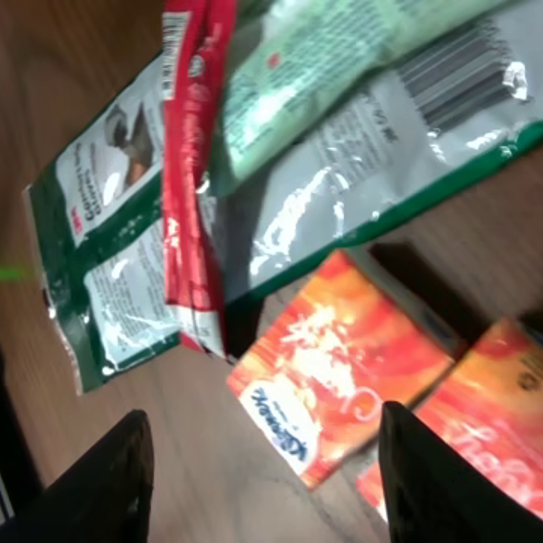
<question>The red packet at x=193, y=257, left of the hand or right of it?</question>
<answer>left</answer>
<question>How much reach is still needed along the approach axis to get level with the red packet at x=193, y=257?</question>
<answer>approximately 10.6 cm</answer>
